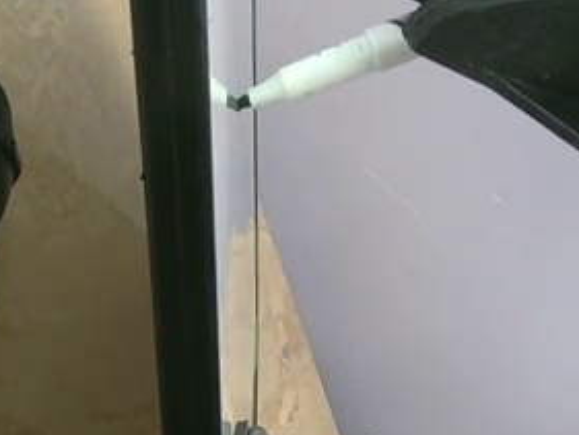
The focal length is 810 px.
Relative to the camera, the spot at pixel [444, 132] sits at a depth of 640 millimetres.
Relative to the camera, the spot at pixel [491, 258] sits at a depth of 632 millimetres.
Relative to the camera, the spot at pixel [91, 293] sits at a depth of 372 millimetres.
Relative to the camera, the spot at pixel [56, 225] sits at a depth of 367 millimetres.
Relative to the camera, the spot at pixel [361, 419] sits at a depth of 672 millimetres.
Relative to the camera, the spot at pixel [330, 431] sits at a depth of 611 millimetres.
